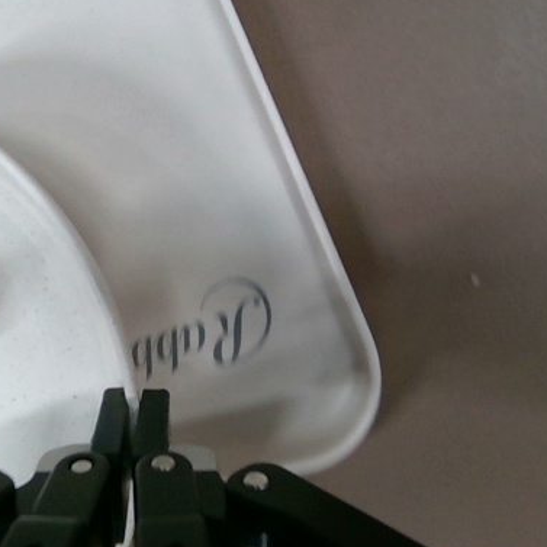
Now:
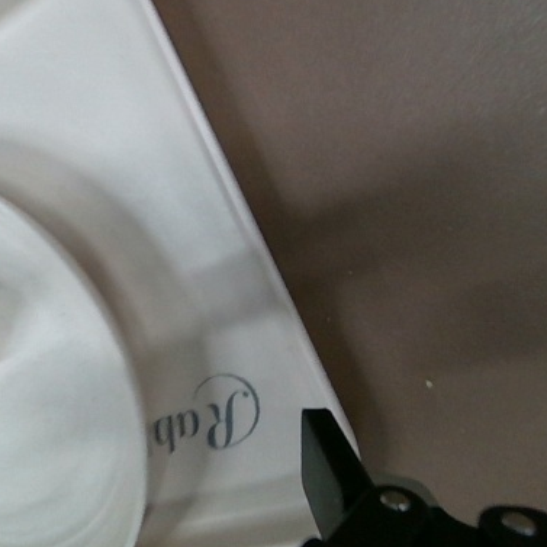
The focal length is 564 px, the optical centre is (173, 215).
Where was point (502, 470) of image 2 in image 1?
[543, 385]
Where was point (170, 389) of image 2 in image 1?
[176, 299]
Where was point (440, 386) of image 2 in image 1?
[474, 288]
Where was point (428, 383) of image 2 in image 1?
[461, 286]
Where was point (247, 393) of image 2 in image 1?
[258, 301]
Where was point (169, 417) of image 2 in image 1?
[173, 330]
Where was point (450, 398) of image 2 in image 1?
[485, 302]
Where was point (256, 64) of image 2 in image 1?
out of view
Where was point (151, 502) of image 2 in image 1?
hidden
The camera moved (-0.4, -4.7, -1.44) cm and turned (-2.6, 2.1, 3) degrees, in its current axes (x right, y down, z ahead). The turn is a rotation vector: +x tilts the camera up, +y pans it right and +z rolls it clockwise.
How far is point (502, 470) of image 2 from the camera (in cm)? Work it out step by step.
In image 1: (543, 385)
Lens distortion: small
Without the rotation = (543, 385) rotated by (2.6, -2.1, -3) degrees = (517, 336)
Shift in y = 336 - 470 = -134 px
Pixels from centre = 336 - 215 = 121 px
Depth = (focal length · move down - pixels from centre · move ahead) / shift = (564 · (-4.7) - 121 · (-1.44)) / (-134) = (-2650.8 - (-174.24)) / (-134) = -2476.56 / (-134) = 18.5 cm
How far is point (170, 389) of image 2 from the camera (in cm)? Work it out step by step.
In image 1: (176, 299)
Lens distortion: small
Without the rotation = (176, 299) rotated by (2.6, -2.1, -3) degrees = (159, 273)
Shift in y = 273 - 389 = -116 px
Pixels from centre = 273 - 215 = 58 px
Depth = (focal length · move down - pixels from centre · move ahead) / shift = (564 · (-4.7) - 58 · (-1.44)) / (-116) = (-2650.8 - (-83.52)) / (-116) = -2567.28 / (-116) = 22.1 cm
